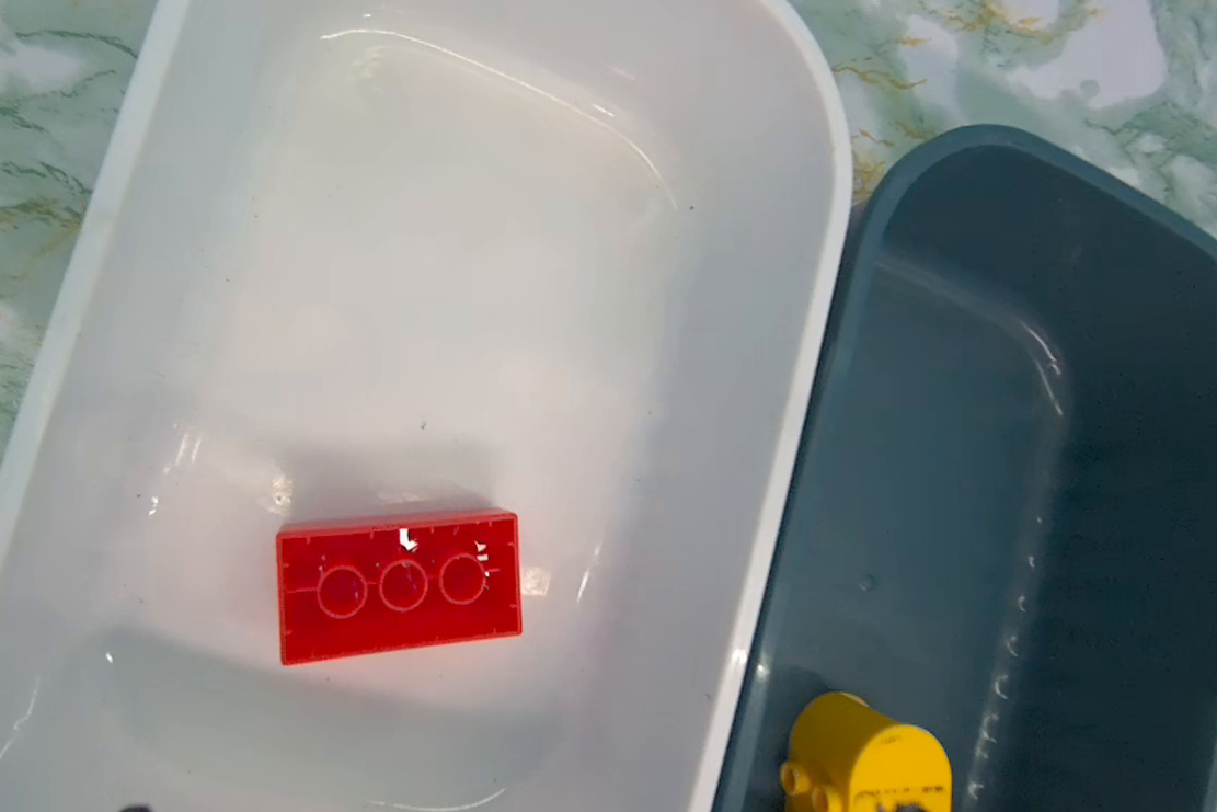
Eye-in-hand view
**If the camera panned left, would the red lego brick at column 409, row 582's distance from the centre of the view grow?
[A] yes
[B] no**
B

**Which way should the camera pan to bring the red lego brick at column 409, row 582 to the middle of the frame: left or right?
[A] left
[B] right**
A

